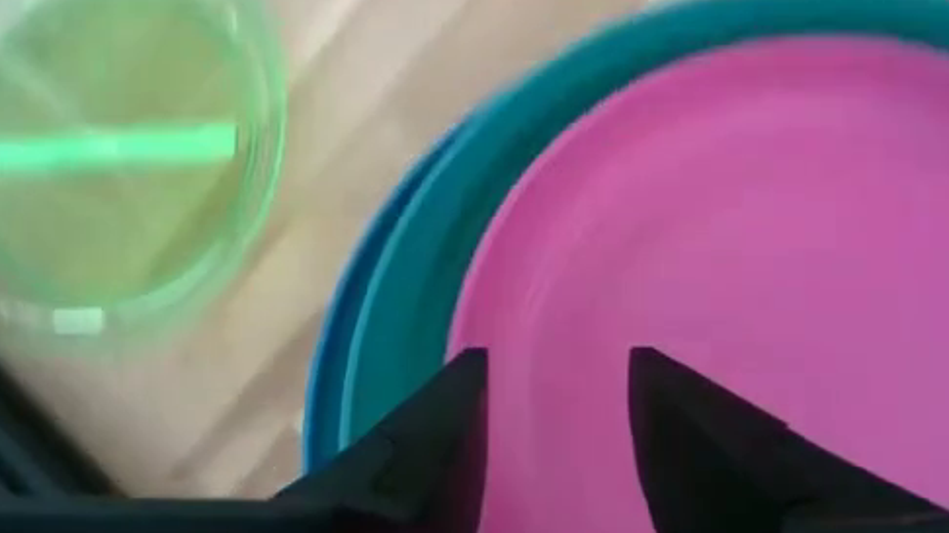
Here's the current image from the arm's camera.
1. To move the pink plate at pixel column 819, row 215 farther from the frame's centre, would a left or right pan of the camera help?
left
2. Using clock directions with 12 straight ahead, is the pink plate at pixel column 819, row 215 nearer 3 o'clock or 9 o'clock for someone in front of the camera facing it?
9 o'clock
